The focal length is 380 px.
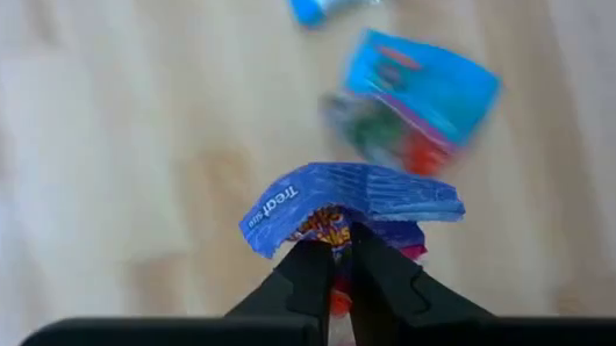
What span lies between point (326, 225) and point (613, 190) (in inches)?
6.96

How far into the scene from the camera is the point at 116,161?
20.7 cm

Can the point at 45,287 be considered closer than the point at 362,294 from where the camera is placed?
No

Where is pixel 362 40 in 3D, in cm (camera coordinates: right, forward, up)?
(2.8, 19.5, 6.9)

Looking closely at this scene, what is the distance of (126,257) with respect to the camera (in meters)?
0.209

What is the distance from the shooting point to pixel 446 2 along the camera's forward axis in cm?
19.2

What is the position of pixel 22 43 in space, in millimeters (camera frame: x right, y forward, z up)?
(-161, 207, 73)

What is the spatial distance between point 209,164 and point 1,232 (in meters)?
0.130

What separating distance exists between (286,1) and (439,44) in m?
0.083

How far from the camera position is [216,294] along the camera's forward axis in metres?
0.207

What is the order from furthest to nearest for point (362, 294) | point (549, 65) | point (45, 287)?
point (45, 287)
point (549, 65)
point (362, 294)

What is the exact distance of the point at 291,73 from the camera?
199 millimetres

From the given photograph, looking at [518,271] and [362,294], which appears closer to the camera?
[362,294]

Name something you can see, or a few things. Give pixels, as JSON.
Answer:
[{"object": "blue-purple candy packet", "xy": [351, 203]}]

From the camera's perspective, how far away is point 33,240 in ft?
0.695

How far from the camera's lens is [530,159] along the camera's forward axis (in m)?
0.194

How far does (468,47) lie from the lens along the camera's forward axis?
0.192 metres
